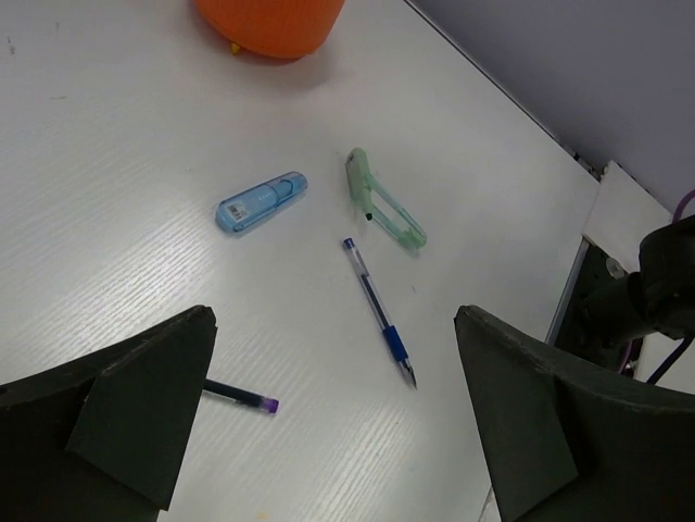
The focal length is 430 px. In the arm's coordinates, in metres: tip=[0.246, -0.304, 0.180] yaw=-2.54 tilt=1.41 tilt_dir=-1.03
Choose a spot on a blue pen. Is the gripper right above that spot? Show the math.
Blue pen: at (389, 332)
Spot straight below the gripper: (246, 403)
Error right in the image ≈ 0.109 m
Error up in the image ≈ 0.066 m
Image right, in the arm's axes = (cos(yaw), sin(yaw)) = (cos(-2.54), sin(-2.54)) = (-0.824, -0.566)
Image up, in the arm's axes = (-sin(yaw), cos(yaw)) = (0.566, -0.824)
Move = error right * image right + error up * image up = 0.109 * (-0.824, -0.566) + 0.066 * (0.566, -0.824) = (-0.052, -0.116) m
Goal = tip + move = (0.246, -0.304) + (-0.052, -0.116) = (0.194, -0.420) m
Distance to move = sqrt((-0.052)^2 + (-0.116)^2) = 0.127 m
Lined up (within 0.02 m)? 0.127 >= 0.02, so no
